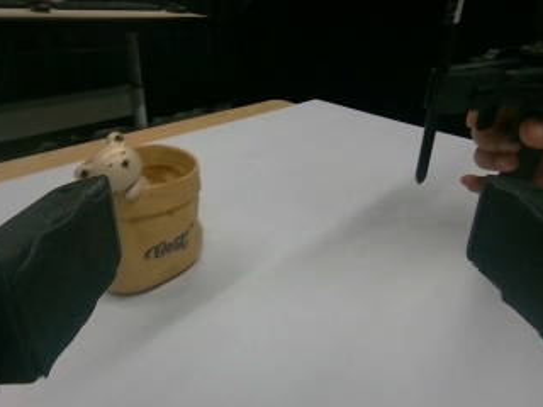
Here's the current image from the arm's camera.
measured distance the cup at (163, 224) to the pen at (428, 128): 181 mm
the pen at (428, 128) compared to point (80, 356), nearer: point (80, 356)
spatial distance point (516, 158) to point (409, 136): 308 mm
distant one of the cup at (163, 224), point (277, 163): point (277, 163)
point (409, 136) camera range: 575 mm
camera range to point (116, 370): 197 mm
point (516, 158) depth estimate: 277 mm
